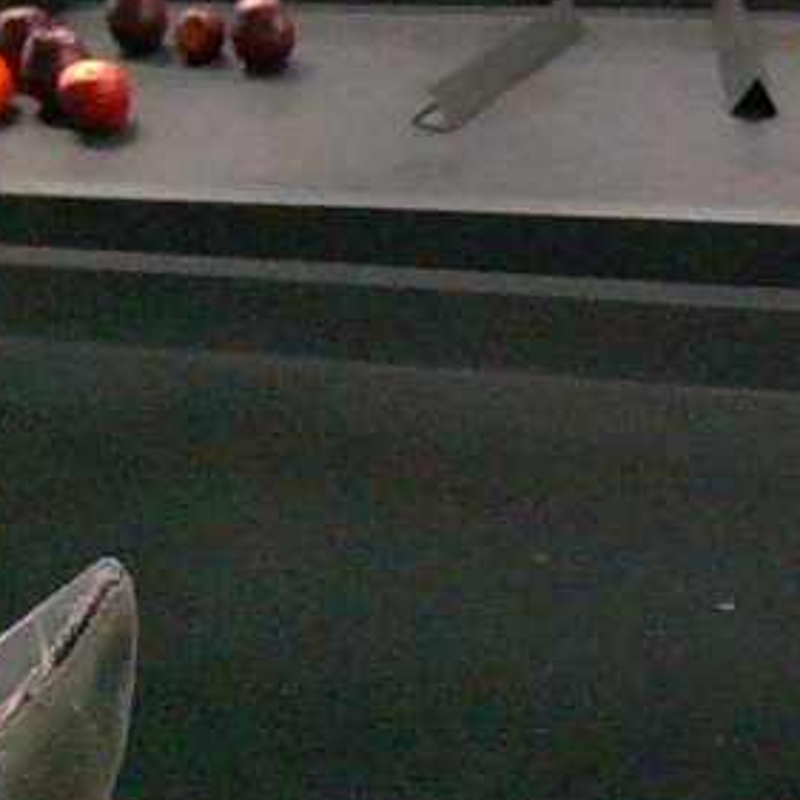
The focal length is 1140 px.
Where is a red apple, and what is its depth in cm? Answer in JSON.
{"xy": [92, 86], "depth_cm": 120.4}
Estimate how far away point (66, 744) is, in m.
0.084
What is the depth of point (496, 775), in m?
0.550
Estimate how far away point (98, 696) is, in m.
0.089
